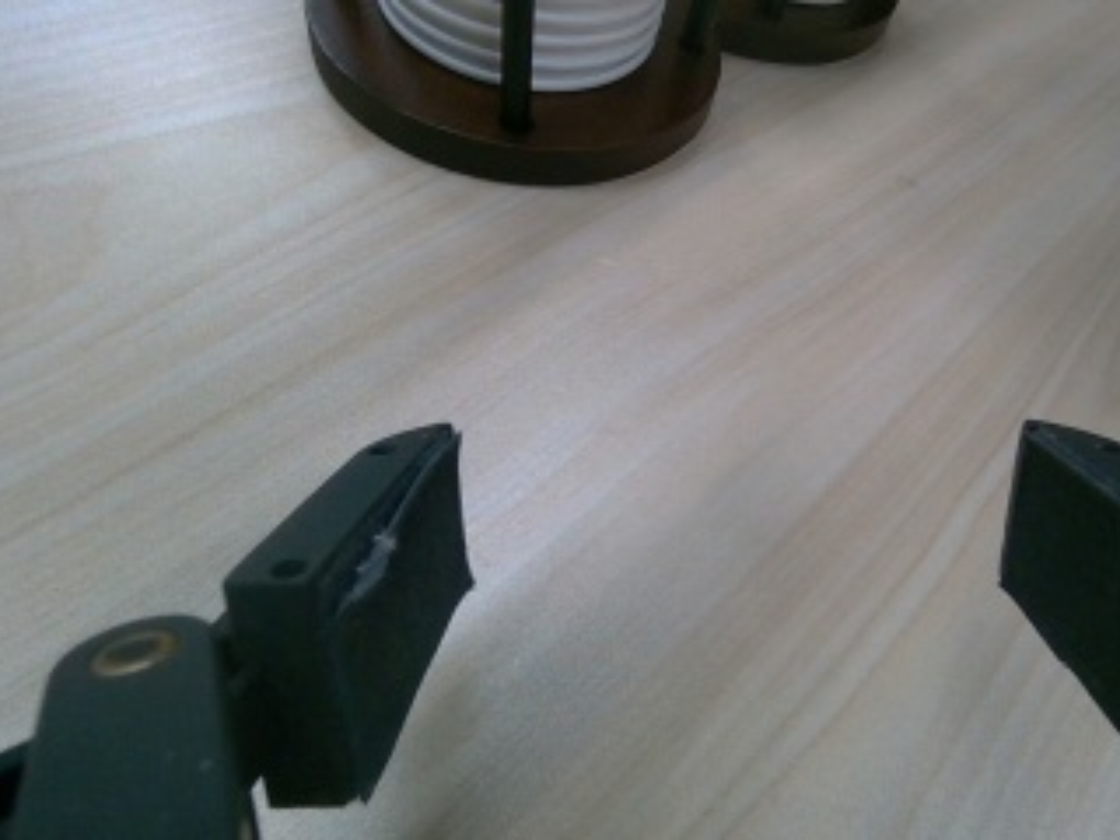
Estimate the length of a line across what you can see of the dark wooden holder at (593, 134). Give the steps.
Physical span ≈ 9.4 cm
Edge pixels: (334, 92), (712, 92)
Span in the image = 712 - 334 = 378 px
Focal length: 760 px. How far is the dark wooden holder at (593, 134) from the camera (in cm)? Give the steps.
Distance from the camera = focal length × physical span / span in the image = 760 × 9.4 / 378 = 18.9 cm
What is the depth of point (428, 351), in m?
0.151
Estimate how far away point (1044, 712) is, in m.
0.138
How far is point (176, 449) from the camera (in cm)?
12.9
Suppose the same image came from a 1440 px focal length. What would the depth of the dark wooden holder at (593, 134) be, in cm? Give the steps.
Distance from the camera = focal length × physical span / span in the image = 1440 × 9.4 / 378 = 35.8 cm
